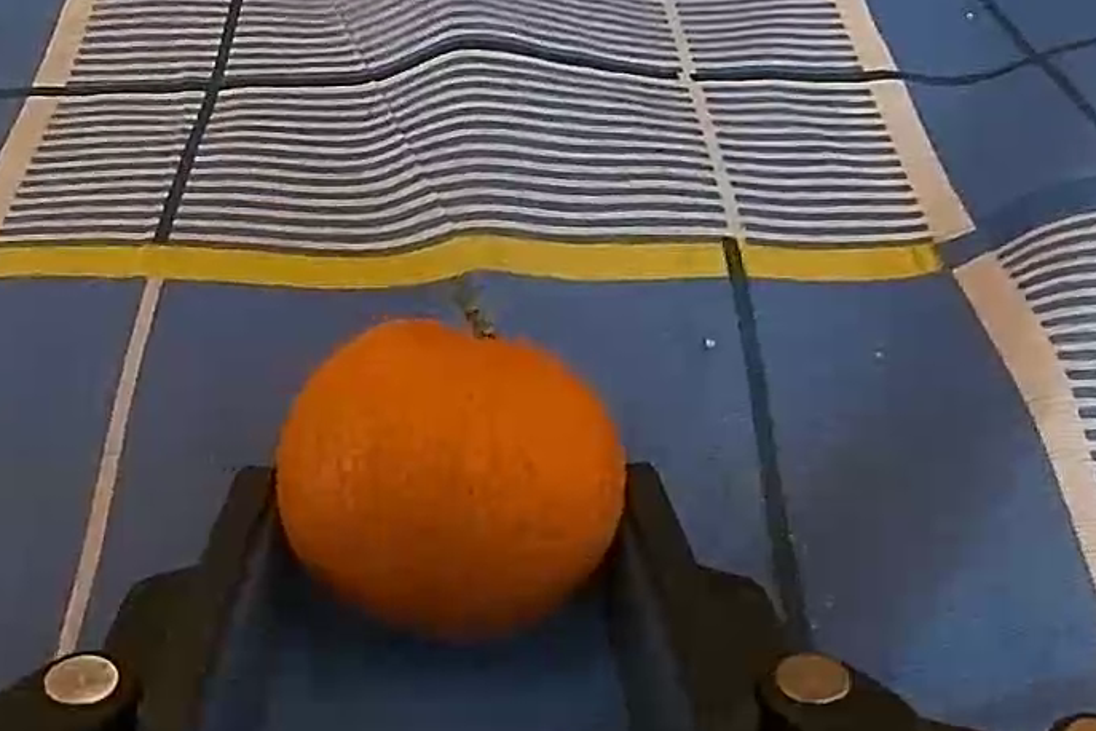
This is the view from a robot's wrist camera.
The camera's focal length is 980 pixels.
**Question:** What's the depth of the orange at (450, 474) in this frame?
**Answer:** 102mm

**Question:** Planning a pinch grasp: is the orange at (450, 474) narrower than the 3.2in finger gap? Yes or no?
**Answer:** Yes

